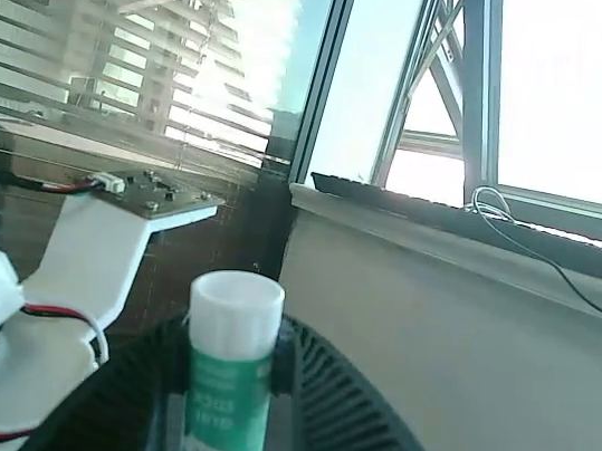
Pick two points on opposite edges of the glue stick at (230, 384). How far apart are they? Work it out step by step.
Real span ≈ 1.8 cm
Opposite edges: (189, 382), (269, 387)
Apparent span = sqrt((269 - 189)^2 + (387 - 382)^2) = 80 px
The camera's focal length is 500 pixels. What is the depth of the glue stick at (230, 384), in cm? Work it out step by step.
Distance = focal length * real span / apparent span = 500 * 1.8 / 80 = 11.2 cm
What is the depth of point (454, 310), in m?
0.524
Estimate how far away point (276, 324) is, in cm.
11.5
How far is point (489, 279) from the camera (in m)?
0.495
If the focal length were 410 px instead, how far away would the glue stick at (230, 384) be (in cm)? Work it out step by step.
Distance = focal length * real span / apparent span = 410 * 1.8 / 80 = 9.2 cm
